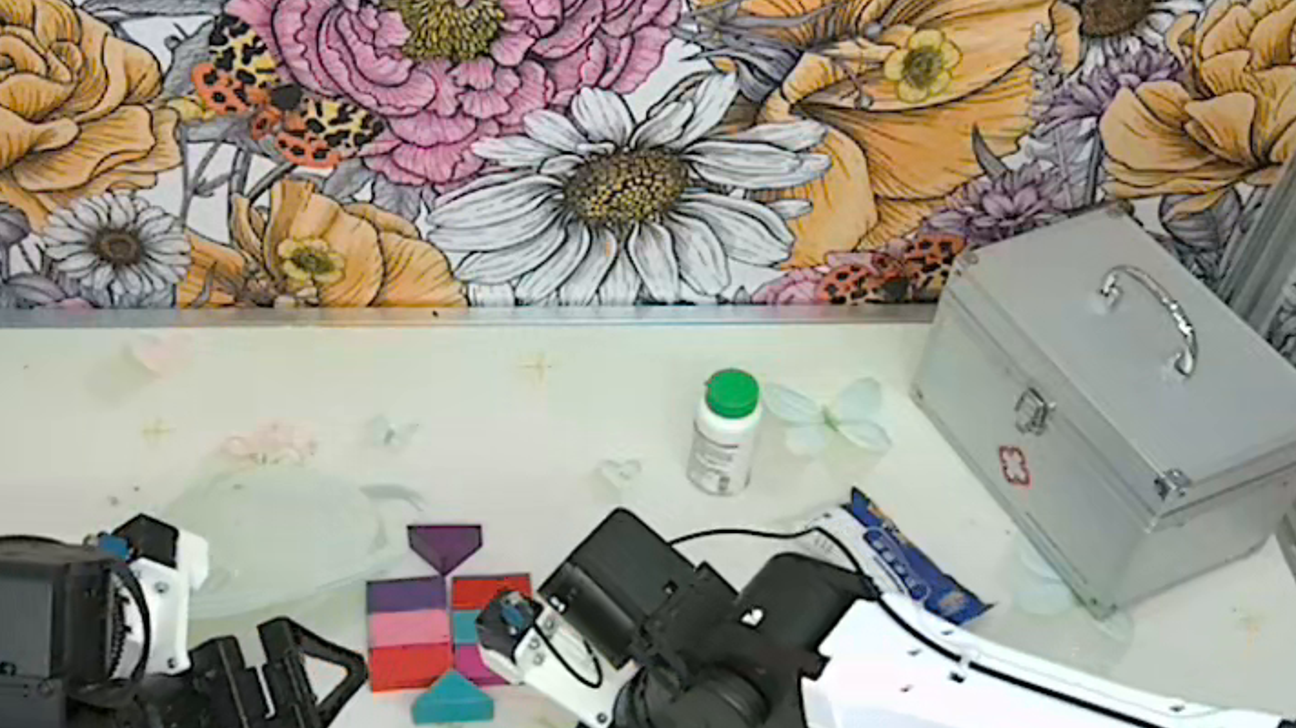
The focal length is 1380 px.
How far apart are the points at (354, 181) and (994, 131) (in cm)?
53.1
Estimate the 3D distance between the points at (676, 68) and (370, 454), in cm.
39.4
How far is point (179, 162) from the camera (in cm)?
115.0
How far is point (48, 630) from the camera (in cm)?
61.3
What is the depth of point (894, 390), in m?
1.19
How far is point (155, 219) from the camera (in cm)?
120.2
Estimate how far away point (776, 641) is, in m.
0.60
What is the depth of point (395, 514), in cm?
111.2
